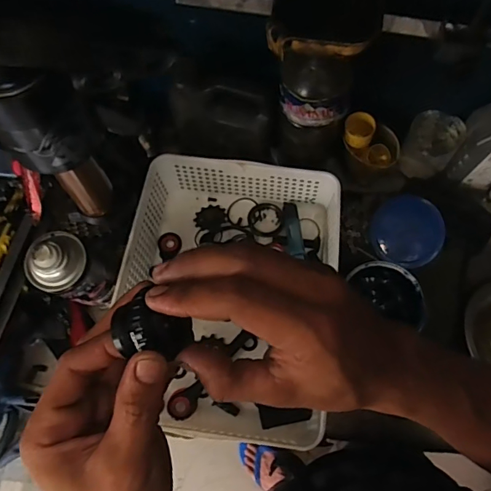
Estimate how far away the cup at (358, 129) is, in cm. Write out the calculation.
Opposite edges: (360, 111), (360, 150)
Physical size ≈ 5.1 cm
Size in the image = 150 - 111 = 39 px
Focal length ≈ 450 px
Depth = focal length × physical size / size in the image = 450 × 5.1 / 39 = 58.8 cm
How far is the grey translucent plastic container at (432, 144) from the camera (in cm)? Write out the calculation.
Opposite edges: (442, 111), (413, 178)
Physical size ≈ 10.4 cm
Size in the image = √((442 - 413)² + (178 - 111)²) = 73 px
Depth = focal length × physical size / size in the image = 450 × 10.4 / 73 = 64.1 cm
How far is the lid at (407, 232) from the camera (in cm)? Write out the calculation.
Opposite edges: (368, 232), (445, 232)
Physical size ≈ 10.8 cm
Size in the image = 445 - 368 = 77 px
Depth = focal length × physical size / size in the image = 450 × 10.8 / 77 = 63.1 cm
